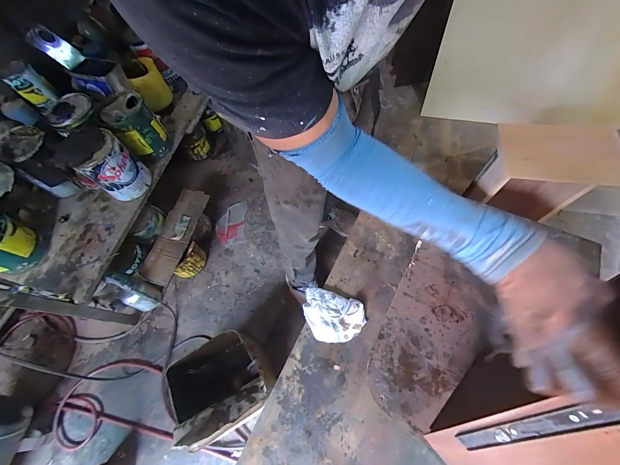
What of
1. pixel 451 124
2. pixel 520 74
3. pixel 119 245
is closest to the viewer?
pixel 119 245

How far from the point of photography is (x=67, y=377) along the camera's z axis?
3.578ft

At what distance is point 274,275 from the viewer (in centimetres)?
122.1

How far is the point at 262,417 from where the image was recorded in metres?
0.639

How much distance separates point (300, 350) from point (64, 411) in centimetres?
108.7

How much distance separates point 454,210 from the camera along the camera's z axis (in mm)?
299

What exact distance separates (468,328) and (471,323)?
16mm

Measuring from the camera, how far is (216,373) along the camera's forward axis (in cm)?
102.0

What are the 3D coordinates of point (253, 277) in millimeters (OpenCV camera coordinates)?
(-261, 206, 1230)

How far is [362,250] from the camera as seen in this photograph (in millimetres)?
790

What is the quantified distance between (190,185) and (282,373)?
1074 millimetres

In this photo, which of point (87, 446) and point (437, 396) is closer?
point (437, 396)

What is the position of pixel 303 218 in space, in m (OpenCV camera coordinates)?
(-0.016, -0.038, 0.710)

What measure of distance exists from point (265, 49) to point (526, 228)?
0.943 feet

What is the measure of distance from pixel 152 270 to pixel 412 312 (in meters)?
0.977

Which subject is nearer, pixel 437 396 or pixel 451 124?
pixel 437 396

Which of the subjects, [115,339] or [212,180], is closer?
[115,339]

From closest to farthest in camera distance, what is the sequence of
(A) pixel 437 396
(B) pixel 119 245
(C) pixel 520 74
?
1. (A) pixel 437 396
2. (B) pixel 119 245
3. (C) pixel 520 74

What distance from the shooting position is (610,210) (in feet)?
3.915

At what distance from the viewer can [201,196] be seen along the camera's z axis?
1207 millimetres

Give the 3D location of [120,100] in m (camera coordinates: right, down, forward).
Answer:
(-0.706, -0.492, 1.003)

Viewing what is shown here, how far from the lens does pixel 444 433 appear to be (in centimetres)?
47.2

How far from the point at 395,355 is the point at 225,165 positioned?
1.284 m
